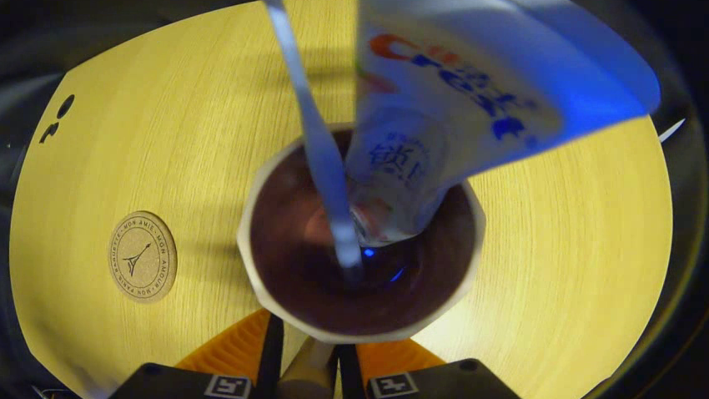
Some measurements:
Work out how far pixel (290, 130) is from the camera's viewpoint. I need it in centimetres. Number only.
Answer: 21
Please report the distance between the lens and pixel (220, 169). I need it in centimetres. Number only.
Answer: 20
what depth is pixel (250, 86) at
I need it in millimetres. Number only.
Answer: 218
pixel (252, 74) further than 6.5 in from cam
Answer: yes
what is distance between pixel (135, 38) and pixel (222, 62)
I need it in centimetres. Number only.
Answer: 26
